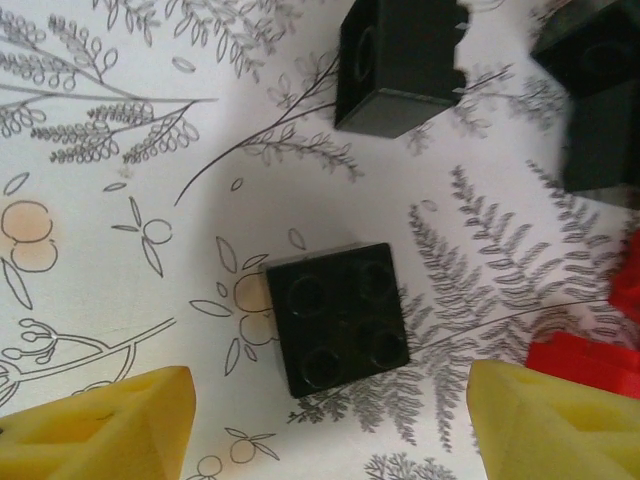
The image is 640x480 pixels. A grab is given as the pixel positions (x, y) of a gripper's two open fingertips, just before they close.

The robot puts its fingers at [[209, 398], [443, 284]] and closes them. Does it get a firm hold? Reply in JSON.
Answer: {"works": true}

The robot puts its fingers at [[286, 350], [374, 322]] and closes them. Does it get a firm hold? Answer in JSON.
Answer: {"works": false, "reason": "too_narrow"}

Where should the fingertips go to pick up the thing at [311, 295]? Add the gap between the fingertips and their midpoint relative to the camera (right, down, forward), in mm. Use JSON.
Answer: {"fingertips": [[225, 336], [415, 285]], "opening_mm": 54, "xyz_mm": [1, 19, 105]}

